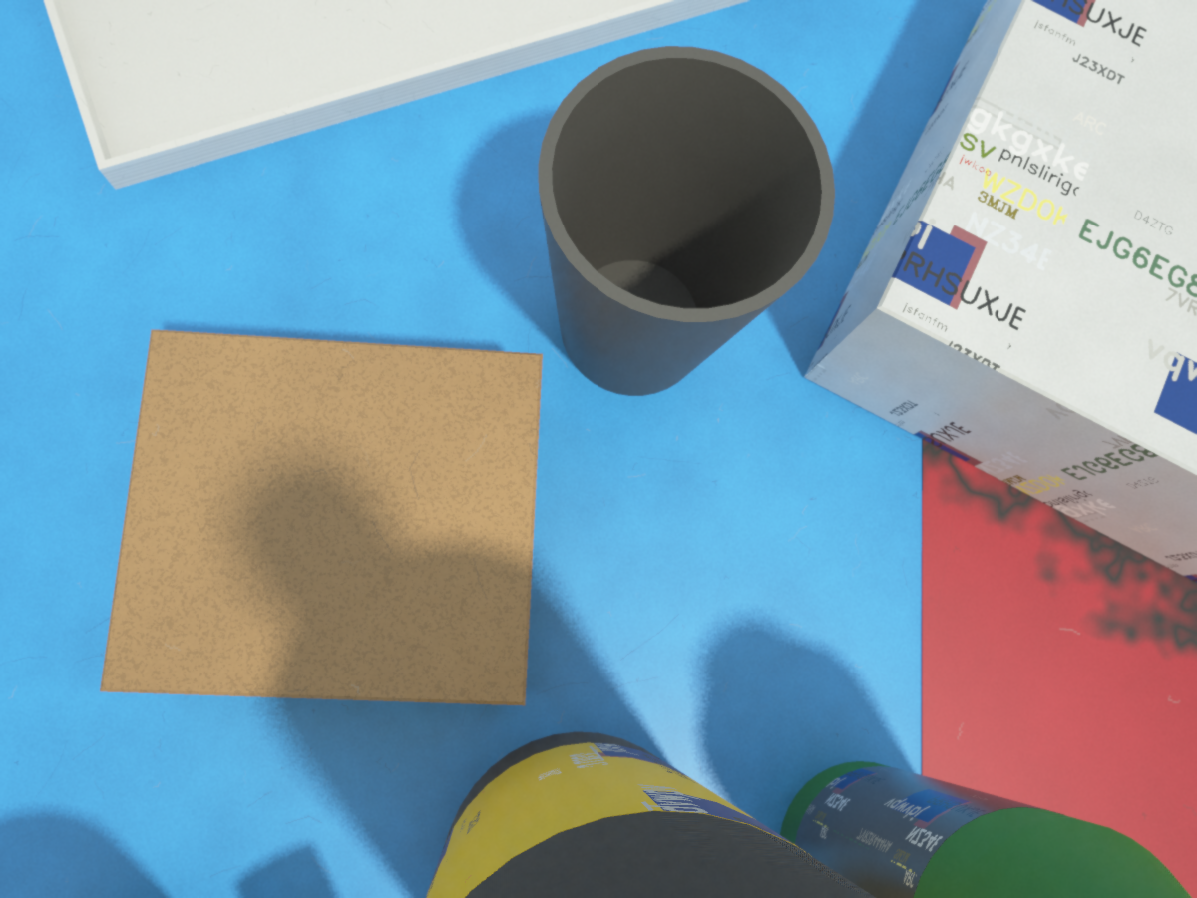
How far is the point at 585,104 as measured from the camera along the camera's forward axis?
21.7 cm

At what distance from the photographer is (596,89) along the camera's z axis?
21.6cm

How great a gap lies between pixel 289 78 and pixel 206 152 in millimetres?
36

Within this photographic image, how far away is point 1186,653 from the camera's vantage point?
0.30m

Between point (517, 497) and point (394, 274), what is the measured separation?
0.328 ft

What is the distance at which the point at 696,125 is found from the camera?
0.787ft

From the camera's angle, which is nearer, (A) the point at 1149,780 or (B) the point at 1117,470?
(B) the point at 1117,470

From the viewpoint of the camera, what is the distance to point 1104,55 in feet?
0.87

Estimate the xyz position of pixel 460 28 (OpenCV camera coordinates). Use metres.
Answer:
(-0.045, -0.138, 0.318)

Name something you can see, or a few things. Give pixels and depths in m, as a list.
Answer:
- cup (676,210): 0.275 m

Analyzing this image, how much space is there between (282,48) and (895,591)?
0.843 feet

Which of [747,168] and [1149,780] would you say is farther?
[1149,780]

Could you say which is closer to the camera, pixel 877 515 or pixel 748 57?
pixel 877 515

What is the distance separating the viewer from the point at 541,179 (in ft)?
0.69

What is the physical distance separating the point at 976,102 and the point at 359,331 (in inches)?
7.35

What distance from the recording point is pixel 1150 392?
24.6 centimetres

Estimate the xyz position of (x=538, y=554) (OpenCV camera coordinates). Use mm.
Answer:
(-18, 31, 287)

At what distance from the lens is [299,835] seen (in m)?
0.26
